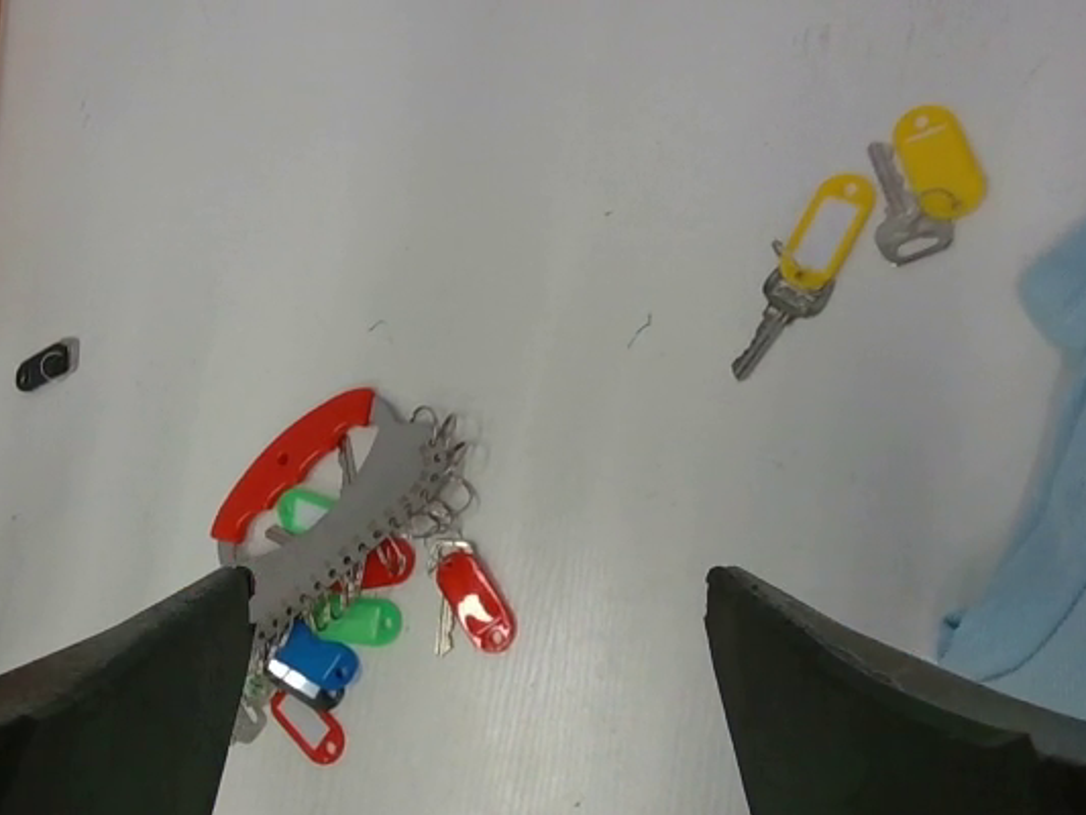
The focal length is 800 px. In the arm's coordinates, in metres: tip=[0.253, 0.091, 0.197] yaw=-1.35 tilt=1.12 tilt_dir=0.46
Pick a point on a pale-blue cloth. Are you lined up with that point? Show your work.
Pale-blue cloth: pixel (1052, 632)
Spot straight below the gripper: (687, 607)
Gap right in the picture ≈ 0.114 m
Gap up in the picture ≈ -0.009 m
Picture right, in the arm's axes = (cos(yaw), sin(yaw)) = (cos(-1.35), sin(-1.35)) = (0.219, -0.976)
Picture up, in the arm's axes = (-sin(yaw), cos(yaw)) = (0.976, 0.219)
Move = gap right · picture right + gap up · picture up = 0.114 · (0.219, -0.976) + (-0.009) · (0.976, 0.219) = (0.016, -0.113) m
Goal = tip + move = (0.253, 0.091) + (0.016, -0.113) = (0.269, -0.022) m
Length of the move = √(0.016² + (-0.113)²) = 0.114 m
Lined up (within 0.02 m)? 0.114 ≥ 0.02, so no
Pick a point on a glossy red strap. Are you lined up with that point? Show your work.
Glossy red strap: pixel (310, 439)
Spot straight below the gripper: (687, 607)
Gap right in the picture ≈ -0.184 m
Gap up in the picture ≈ 0.086 m
Picture right, in the arm's axes = (cos(yaw), sin(yaw)) = (cos(-1.35), sin(-1.35)) = (0.219, -0.976)
Picture up, in the arm's axes = (-sin(yaw), cos(yaw)) = (0.976, 0.219)
Move = gap right · picture right + gap up · picture up = -0.184 · (0.219, -0.976) + 0.086 · (0.976, 0.219) = (0.044, 0.198) m
Goal = tip + move = (0.253, 0.091) + (0.044, 0.198) = (0.297, 0.289) m
Length of the move = √(0.044² + 0.198²) = 0.203 m
Lined up (within 0.02 m)? 0.203 ≥ 0.02, so no
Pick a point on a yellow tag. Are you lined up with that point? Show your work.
Yellow tag: pixel (944, 174)
Spot straight below the gripper: (687, 607)
Gap right in the picture ≈ 0.104 m
Gap up in the picture ≈ 0.159 m
Picture right, in the arm's axes = (cos(yaw), sin(yaw)) = (cos(-1.35), sin(-1.35)) = (0.219, -0.976)
Picture up, in the arm's axes = (-sin(yaw), cos(yaw)) = (0.976, 0.219)
Move = gap right · picture right + gap up · picture up = 0.104 · (0.219, -0.976) + 0.159 · (0.976, 0.219) = (0.178, -0.067) m
Goal = tip + move = (0.253, 0.091) + (0.178, -0.067) = (0.431, 0.024) m
Length of the move = √(0.178² + (-0.067)²) = 0.190 m
Lined up (within 0.02 m)? 0.190 ≥ 0.02, so no
